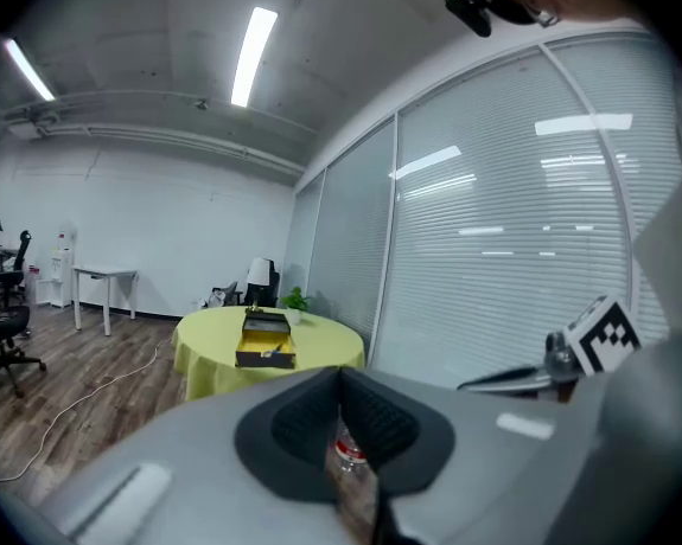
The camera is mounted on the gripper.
pixel of the box:
(265, 338)
